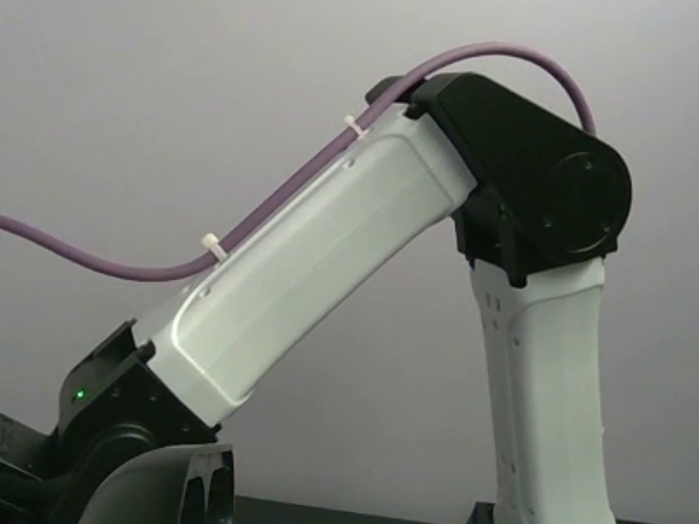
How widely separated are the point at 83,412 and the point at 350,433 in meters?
0.519

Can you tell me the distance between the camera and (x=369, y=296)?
79.5cm

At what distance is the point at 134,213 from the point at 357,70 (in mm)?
280

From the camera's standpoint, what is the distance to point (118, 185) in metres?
0.794

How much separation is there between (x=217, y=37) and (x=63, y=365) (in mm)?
408

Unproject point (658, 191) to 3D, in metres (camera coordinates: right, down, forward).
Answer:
(0.295, -0.068, 0.745)

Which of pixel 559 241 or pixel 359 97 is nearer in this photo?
pixel 559 241

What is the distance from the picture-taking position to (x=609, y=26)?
722 mm

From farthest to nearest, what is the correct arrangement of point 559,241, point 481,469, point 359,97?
1. point 481,469
2. point 359,97
3. point 559,241

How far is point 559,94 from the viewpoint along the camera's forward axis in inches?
28.79

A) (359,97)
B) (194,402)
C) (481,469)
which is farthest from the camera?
(481,469)

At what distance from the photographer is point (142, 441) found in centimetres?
32.7

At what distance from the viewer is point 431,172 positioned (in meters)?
0.364

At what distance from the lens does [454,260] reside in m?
0.778

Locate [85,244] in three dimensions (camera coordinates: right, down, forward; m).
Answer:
(-0.291, -0.019, 0.808)

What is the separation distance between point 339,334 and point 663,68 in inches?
16.02

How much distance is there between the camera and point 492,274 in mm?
418

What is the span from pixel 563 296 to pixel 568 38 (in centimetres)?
41.0

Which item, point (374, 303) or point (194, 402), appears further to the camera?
point (374, 303)

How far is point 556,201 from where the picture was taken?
0.371 metres

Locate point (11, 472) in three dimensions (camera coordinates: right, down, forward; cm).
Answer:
(-15.4, 9.6, 33.0)

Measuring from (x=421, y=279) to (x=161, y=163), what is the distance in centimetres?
29.8

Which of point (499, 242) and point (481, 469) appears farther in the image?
point (481, 469)
